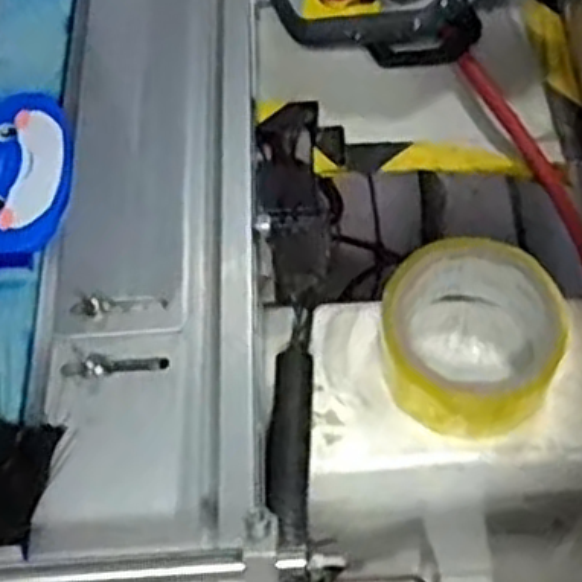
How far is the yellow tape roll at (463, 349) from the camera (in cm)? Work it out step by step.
Edge pixels: (474, 237), (474, 439)
Real span ~ 11.0 cm
Span in pixels = 439 - 237 = 202 px
Focal length ~ 990 px
Distance from the camera = focal length * real span / span in pixels = 990 * 11.0 / 202 = 53.9 cm
